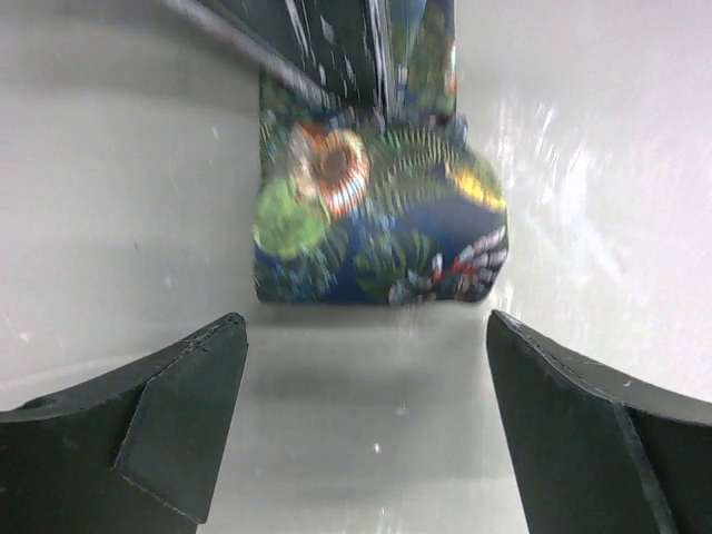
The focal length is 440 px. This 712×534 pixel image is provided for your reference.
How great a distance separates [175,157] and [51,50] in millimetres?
56

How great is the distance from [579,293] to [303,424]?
0.369ft

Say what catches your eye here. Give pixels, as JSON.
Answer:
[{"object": "half-rolled tie", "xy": [373, 213]}]

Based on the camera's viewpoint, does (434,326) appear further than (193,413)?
Yes

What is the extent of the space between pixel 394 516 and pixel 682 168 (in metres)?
0.169

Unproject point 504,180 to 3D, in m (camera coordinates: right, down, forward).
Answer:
(0.052, -0.032, 0.158)

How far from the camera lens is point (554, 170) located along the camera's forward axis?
15.9cm

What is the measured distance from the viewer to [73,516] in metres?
0.067

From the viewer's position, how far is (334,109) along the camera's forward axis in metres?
0.134

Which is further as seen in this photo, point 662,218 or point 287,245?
point 662,218

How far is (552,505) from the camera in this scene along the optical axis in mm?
96

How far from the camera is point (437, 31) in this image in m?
0.142

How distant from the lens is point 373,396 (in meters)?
0.158

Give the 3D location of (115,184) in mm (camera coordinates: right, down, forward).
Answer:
(-87, -30, 152)

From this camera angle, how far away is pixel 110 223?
0.500 ft

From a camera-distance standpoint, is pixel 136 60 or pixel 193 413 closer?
pixel 193 413

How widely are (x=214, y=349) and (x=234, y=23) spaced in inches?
3.51

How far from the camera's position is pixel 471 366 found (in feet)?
0.523
